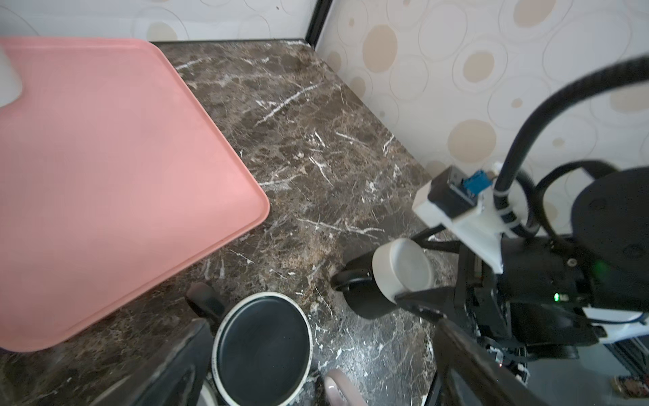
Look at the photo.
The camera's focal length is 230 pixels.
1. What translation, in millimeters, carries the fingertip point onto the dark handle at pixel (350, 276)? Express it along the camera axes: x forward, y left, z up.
(210, -39, -42)
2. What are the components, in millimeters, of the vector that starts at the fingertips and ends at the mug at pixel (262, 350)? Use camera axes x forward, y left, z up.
(86, 46, -59)
